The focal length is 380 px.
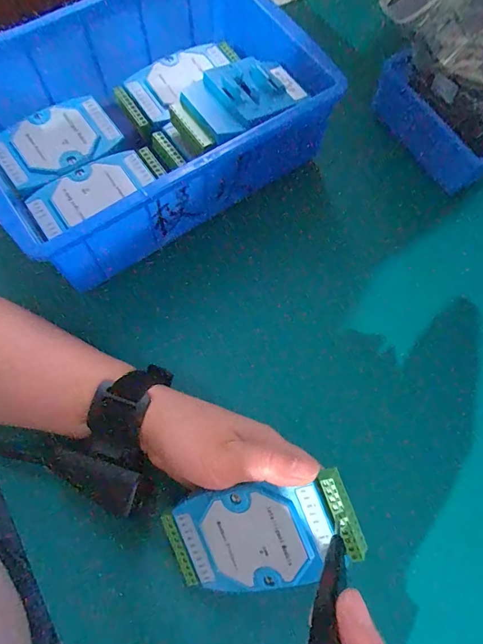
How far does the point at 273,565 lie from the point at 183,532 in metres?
0.06

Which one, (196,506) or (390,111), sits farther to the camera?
(390,111)

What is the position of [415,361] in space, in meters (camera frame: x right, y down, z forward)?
(0.203, 0.048, 0.435)

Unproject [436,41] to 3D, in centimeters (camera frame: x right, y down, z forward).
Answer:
(16.8, -23.9, 34.0)

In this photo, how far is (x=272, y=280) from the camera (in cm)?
46.2

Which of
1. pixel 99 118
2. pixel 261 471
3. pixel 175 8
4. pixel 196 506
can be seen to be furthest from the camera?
pixel 175 8

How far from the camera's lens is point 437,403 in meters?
0.43

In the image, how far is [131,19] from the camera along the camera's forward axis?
1.299ft

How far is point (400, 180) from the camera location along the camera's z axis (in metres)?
0.40

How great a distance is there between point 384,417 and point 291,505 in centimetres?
27.4

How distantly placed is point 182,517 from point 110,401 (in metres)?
0.09

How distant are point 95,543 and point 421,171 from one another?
44.5 centimetres

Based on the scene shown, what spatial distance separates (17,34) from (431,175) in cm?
38.8

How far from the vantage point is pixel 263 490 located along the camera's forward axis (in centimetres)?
21.9

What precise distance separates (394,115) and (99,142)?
0.906ft

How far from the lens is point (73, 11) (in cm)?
34.5

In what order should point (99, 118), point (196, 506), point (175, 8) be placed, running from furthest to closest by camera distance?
point (175, 8)
point (99, 118)
point (196, 506)

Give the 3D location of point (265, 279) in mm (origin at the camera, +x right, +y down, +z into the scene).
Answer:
(29, -49, 462)

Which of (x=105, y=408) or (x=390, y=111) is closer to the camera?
(x=105, y=408)

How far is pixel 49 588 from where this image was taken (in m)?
0.29

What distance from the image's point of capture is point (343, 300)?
46.4 cm

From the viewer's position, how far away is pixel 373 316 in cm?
45.9
